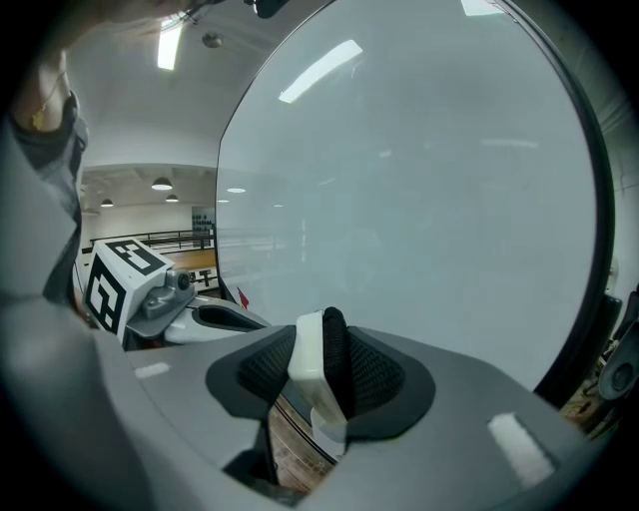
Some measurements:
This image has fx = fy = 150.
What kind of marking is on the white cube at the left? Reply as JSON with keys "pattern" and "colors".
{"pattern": "square fiducial marker", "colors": ["black", "white"]}
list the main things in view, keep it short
whiteboard, gripper, white and black block, marker cube, ceiling lights, railing, part of a person
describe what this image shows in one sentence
A wide-angle view from a grey gripper holding a white and black eraser-like block in front of a large whiteboard, in a room with ceiling lights.
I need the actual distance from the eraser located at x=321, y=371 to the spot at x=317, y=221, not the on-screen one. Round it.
About 14cm, straight-line.
